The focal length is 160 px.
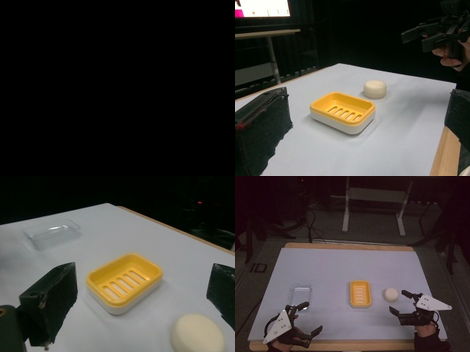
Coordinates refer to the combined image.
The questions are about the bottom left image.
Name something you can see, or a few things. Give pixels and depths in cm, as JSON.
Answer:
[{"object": "soap", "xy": [197, 336], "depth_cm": 19.3}, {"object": "dish", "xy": [125, 281], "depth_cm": 31.5}]

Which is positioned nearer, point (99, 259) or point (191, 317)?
point (191, 317)

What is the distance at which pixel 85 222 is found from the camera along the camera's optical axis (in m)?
0.556

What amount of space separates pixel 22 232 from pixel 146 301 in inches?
16.60

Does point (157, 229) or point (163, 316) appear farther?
point (157, 229)

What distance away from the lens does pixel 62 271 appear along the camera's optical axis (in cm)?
7.8

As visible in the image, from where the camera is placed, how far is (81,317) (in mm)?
260

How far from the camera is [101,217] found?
0.602 m

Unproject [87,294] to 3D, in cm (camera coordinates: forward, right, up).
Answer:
(30.0, -5.5, -5.7)

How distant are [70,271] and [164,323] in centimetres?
21.8

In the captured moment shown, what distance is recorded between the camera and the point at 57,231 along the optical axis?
500mm

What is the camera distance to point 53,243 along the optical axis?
1.443 feet

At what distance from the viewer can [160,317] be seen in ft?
0.857

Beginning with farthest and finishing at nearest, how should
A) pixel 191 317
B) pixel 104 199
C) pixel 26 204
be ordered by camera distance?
pixel 104 199, pixel 26 204, pixel 191 317

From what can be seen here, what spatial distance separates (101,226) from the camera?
532 mm

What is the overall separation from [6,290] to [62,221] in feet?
1.044

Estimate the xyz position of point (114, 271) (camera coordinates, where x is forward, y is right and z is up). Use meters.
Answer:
(0.323, -0.006, -0.016)

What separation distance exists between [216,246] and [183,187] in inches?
47.17
